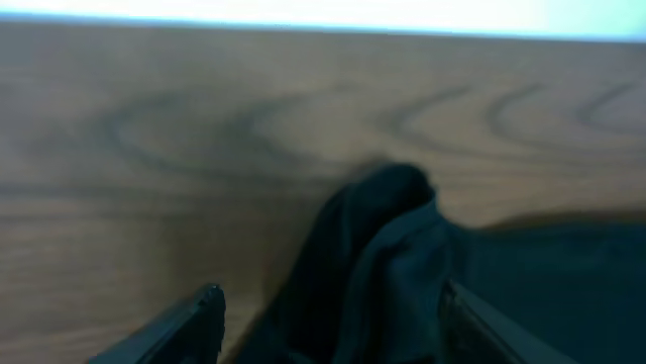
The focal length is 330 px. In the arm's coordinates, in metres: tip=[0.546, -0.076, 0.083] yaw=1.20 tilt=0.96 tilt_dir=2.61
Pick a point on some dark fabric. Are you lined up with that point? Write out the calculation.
Dark fabric: at (559, 274)
Going straight down, the gripper lands at: (287, 323)
Gap right in the image: about 0.181 m
Gap up in the image: about 0.034 m
Image right, in the arm's axes = (cos(yaw), sin(yaw)) = (cos(1.20), sin(1.20)) = (0.362, 0.932)
Image up, in the arm's axes = (-sin(yaw), cos(yaw)) = (-0.932, 0.362)
Move = gap right * image right + gap up * image up = 0.181 * (0.362, 0.932) + 0.034 * (-0.932, 0.362) = (0.034, 0.181) m
New position = tip + move = (0.546, -0.076) + (0.034, 0.181) = (0.580, 0.105) m
Distance to move = sqrt(0.034^2 + 0.181^2) = 0.184 m
Lined up (within 0.02 m)? 0.184 >= 0.02, so no
